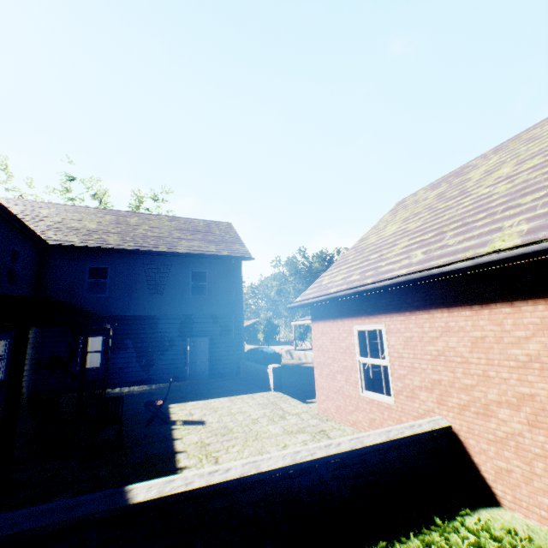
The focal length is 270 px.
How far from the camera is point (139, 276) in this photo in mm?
14688

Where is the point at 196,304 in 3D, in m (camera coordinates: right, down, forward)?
(-4.38, 1.72, 15.50)

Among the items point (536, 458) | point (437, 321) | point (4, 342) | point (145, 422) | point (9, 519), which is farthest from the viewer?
point (4, 342)

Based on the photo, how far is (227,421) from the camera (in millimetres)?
7516

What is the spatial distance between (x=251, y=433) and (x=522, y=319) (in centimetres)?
579

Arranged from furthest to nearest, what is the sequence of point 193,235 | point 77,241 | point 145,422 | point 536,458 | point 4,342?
point 193,235
point 77,241
point 4,342
point 145,422
point 536,458

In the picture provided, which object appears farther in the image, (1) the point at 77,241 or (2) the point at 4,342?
(1) the point at 77,241

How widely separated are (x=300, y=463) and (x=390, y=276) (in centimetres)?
363

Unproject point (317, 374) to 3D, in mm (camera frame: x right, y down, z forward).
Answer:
(1296, 3015, 8211)

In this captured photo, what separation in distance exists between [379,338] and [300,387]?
6.28m

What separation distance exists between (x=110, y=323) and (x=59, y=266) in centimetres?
388

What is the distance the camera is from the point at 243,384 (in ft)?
42.5

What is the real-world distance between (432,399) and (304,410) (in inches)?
173

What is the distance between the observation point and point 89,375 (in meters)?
13.0

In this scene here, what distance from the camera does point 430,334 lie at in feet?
15.9

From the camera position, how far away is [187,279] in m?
15.6

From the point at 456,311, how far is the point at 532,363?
1.12 meters

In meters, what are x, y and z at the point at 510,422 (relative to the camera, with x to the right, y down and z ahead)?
(3.19, 2.00, 3.70)

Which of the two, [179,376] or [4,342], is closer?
[4,342]

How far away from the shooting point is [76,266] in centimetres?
1368

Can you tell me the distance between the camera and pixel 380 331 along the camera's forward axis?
954 centimetres

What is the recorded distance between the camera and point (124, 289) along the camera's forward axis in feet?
46.9
